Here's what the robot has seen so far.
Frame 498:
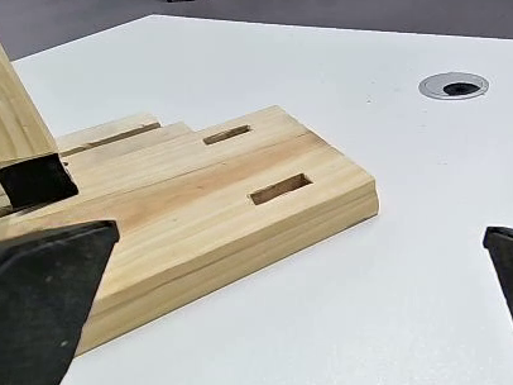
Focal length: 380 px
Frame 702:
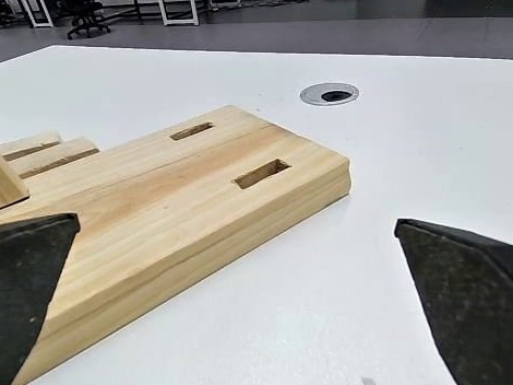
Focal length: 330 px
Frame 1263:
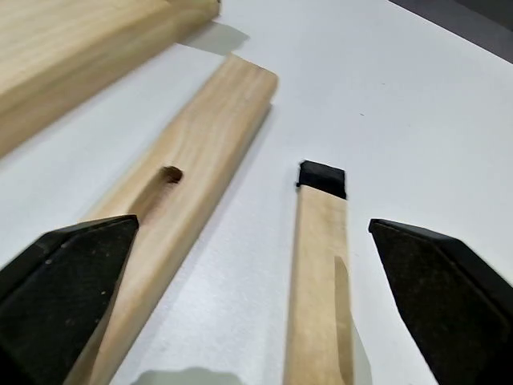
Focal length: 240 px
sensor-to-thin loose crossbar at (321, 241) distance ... 118 mm
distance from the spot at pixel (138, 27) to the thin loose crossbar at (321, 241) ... 180 mm
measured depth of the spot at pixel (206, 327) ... 99 mm
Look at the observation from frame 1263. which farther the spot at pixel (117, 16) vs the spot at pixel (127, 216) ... The spot at pixel (117, 16)
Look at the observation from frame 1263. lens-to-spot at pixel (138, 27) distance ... 162 mm
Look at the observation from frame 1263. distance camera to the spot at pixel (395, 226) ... 84 mm
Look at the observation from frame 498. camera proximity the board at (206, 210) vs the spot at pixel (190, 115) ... The board at (206, 210)
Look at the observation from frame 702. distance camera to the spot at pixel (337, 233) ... 189 mm
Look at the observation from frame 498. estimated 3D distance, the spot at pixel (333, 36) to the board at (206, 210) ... 395 mm
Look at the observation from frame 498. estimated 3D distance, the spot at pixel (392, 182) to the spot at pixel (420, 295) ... 88 mm
